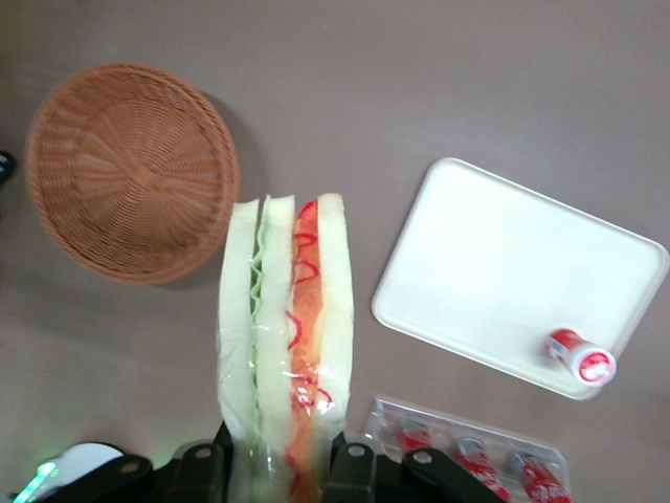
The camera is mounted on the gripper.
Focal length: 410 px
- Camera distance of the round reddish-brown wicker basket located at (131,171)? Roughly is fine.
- 578 mm
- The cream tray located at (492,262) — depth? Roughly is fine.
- 600 mm
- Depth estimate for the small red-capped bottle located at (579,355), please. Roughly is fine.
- 551 mm
